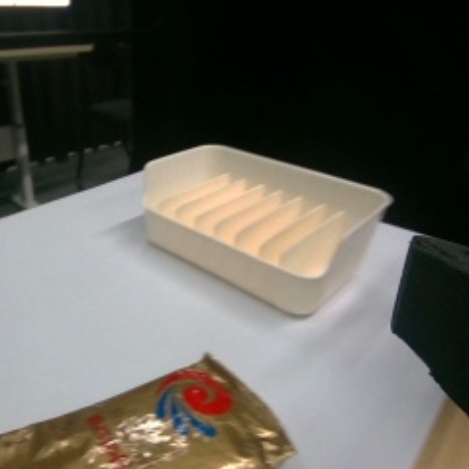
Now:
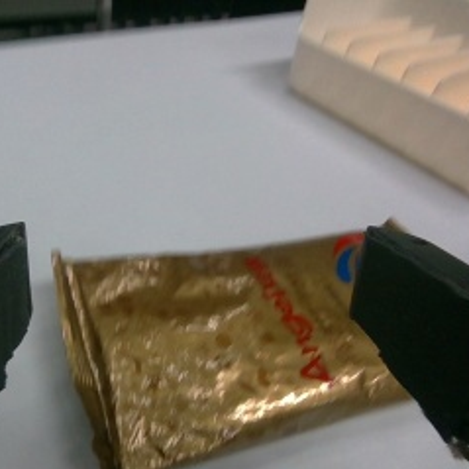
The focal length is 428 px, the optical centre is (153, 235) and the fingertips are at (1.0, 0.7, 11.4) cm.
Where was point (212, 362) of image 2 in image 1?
out of view
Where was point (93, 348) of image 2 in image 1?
out of view
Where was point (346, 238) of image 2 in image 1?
[168, 379]
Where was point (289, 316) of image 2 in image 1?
[115, 458]
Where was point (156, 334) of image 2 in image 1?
out of view
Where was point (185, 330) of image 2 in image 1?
out of view
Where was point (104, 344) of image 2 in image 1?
out of view
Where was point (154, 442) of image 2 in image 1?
out of view
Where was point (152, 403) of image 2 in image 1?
out of view
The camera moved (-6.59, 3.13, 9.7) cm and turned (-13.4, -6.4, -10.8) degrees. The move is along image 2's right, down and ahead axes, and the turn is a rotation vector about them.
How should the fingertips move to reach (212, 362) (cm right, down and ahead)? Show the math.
Match in image 1: out of view, so can't triangulate
Depth by eye: about 15.5 cm
Right of the camera = (x - centre x) * depth / focal length = (212 - 153) * 15.5 / 428 = 2.1 cm
Down from the camera = (y - centre y) * depth / focal length = (362 - 235) * 15.5 / 428 = 4.6 cm
From the fingertips = (right, down, depth) - fingertips = (2.1, 4.6, 15.5) - (1.0, 0.7, 11.4) = (1.1, 3.9, 4.1) cm
Between the fingers? no
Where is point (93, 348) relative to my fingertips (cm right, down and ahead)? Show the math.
Match in image 1: out of view, so can't triangulate
Depth by eye: about 15.6 cm
Right of the camera = (x - centre x) * depth / focal length = (93 - 153) * 15.6 / 428 = -2.2 cm
Down from the camera = (y - centre y) * depth / focal length = (348 - 235) * 15.6 / 428 = 4.1 cm
From the fingertips = (right, down, depth) - fingertips = (-2.2, 4.1, 15.6) - (1.0, 0.7, 11.4) = (-3.2, 3.4, 4.2) cm
Between the fingers? no
